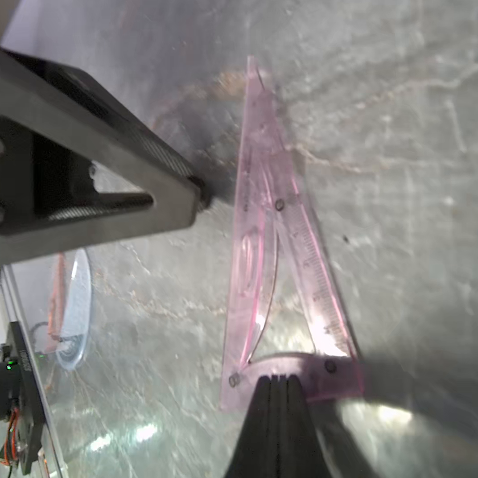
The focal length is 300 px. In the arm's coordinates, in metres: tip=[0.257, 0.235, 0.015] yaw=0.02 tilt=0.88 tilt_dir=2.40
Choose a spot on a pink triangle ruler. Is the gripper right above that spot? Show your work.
Pink triangle ruler: at (273, 216)
Going straight down, the gripper lands at: (295, 385)
Gap right in the picture: about -0.010 m
Gap up in the picture: about 0.055 m
Picture right, in the arm's axes = (cos(yaw), sin(yaw)) = (cos(0.02), sin(0.02)) = (1.000, 0.020)
Picture up, in the arm's axes = (-sin(yaw), cos(yaw)) = (-0.020, 1.000)
Move = gap right * picture right + gap up * picture up = -0.010 * (1.000, 0.020) + 0.055 * (-0.020, 1.000) = (-0.011, 0.055) m
Target = tip + move = (0.257, 0.235) + (-0.011, 0.055) = (0.246, 0.290) m
Distance to move = sqrt((-0.011)^2 + 0.055^2) = 0.056 m
Lined up (within 0.02 m)? 0.056 >= 0.02, so no
